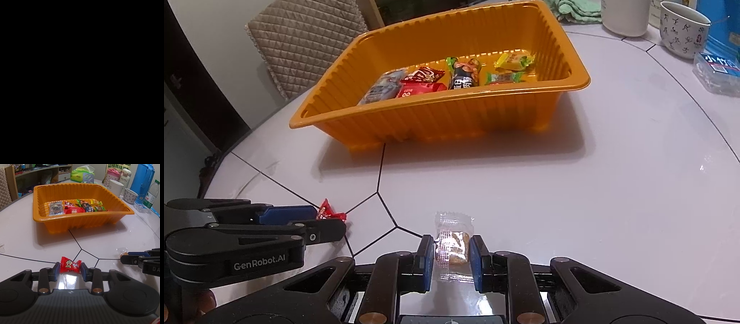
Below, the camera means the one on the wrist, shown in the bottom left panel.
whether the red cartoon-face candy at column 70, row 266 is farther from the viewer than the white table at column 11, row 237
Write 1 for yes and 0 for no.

0

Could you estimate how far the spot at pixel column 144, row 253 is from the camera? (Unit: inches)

Roughly 6.3 in

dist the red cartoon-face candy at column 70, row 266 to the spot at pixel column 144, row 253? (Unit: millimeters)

Roughly 156 mm

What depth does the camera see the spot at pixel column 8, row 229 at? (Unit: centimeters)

Roughly 20.3 cm

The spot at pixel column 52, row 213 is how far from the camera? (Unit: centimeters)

Roughly 23.0 cm

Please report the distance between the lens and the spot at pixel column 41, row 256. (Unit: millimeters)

Roughly 180 mm

